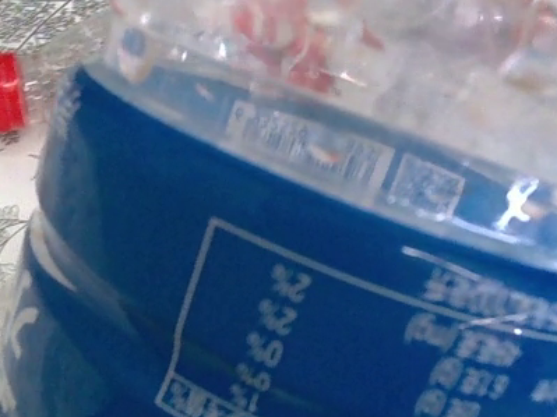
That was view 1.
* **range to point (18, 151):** 234 mm
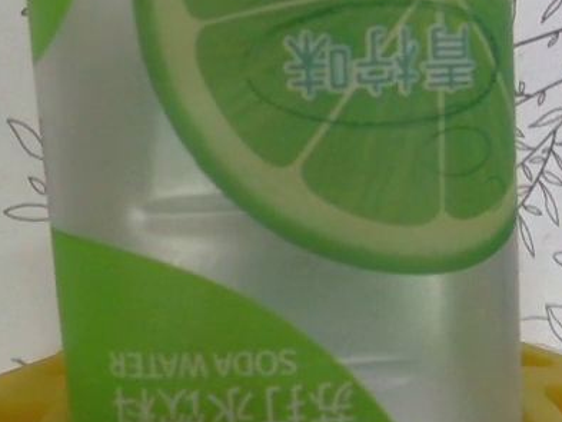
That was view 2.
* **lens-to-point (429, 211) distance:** 55 mm
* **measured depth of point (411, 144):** 54 mm
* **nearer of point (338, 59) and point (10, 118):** point (338, 59)
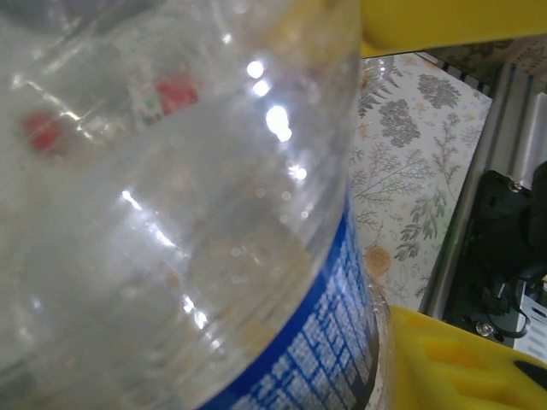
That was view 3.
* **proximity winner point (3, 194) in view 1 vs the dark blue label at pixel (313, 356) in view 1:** the dark blue label at pixel (313, 356) in view 1
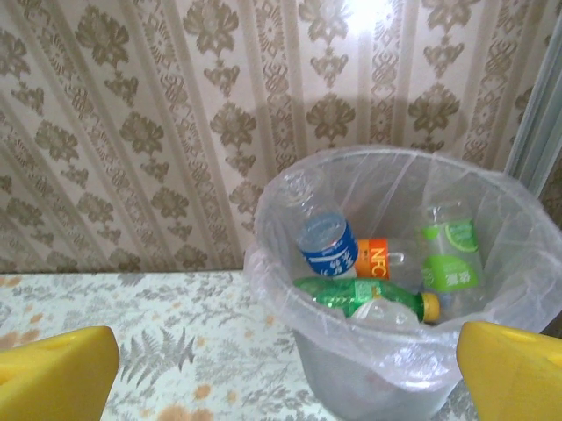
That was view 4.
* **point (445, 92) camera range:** 456 mm
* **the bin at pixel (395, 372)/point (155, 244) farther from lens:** point (155, 244)
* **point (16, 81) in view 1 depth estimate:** 203 mm
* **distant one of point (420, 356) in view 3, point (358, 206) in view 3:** point (358, 206) in view 3
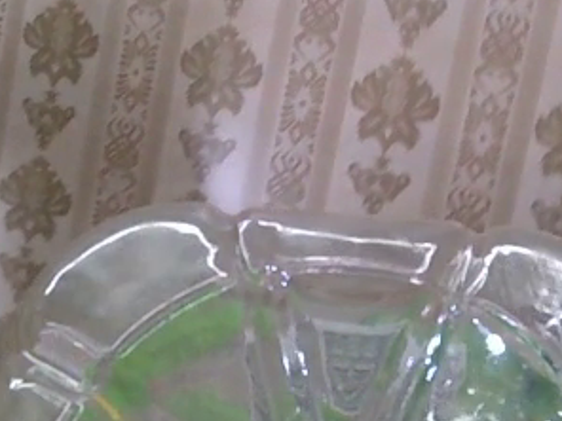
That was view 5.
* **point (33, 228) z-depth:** 639 mm
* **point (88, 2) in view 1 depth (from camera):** 272 mm
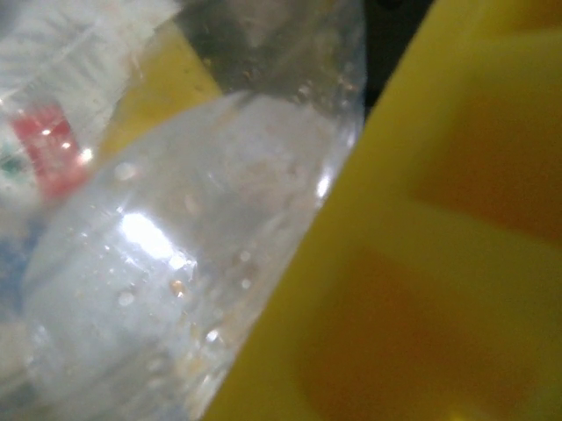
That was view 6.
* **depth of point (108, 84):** 370 mm
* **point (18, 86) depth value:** 332 mm
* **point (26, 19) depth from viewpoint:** 367 mm
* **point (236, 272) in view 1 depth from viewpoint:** 36 mm
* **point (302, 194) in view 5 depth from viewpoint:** 587 mm
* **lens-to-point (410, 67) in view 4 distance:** 437 mm
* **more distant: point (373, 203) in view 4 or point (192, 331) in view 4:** point (192, 331) in view 4
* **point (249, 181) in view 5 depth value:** 596 mm
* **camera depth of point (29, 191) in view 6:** 263 mm
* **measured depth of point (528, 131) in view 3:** 449 mm
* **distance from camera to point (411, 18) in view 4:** 401 mm
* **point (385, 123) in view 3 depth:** 408 mm
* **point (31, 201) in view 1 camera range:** 229 mm
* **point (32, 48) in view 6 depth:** 356 mm
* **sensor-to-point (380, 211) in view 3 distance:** 360 mm
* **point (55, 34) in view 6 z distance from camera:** 372 mm
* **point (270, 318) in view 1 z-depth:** 36 mm
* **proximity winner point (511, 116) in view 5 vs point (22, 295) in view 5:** point (511, 116) in view 5
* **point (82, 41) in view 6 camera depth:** 381 mm
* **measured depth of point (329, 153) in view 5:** 580 mm
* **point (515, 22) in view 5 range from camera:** 544 mm
